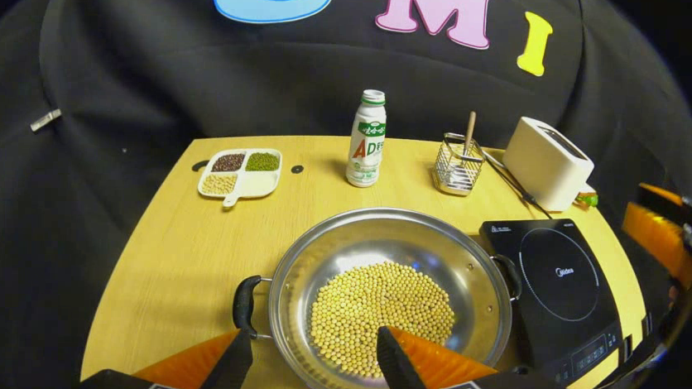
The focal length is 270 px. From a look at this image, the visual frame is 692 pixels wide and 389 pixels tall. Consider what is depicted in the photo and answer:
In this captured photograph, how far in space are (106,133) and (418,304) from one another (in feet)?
2.693

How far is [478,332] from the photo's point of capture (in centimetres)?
25.7

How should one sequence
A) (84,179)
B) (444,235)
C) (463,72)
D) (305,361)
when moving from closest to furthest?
(305,361), (444,235), (84,179), (463,72)

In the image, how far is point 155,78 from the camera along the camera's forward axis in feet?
1.491

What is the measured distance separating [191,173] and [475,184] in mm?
631

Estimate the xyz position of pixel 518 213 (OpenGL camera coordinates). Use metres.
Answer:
(0.382, -0.039, -0.494)

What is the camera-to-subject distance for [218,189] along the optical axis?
1.458ft

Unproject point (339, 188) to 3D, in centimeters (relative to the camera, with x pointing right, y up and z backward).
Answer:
(-1.1, 1.4, -50.9)

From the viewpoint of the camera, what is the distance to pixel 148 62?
0.417 meters

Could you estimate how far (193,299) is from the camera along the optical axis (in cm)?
28.1

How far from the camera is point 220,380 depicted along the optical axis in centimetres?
7.1

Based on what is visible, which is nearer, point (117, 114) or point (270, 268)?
point (270, 268)

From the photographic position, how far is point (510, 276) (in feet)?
0.914

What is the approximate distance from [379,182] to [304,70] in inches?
13.72

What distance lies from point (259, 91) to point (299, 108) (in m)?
0.112

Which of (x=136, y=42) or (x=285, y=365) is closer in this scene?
(x=285, y=365)

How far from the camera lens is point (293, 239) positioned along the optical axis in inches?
15.49

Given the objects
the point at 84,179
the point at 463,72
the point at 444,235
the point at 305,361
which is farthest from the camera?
the point at 463,72

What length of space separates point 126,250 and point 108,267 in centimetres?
44.9

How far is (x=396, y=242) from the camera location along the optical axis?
0.364m

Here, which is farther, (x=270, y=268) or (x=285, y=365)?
(x=270, y=268)

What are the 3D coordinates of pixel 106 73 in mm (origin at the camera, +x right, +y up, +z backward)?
(-562, 365, -380)

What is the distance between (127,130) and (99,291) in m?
0.573
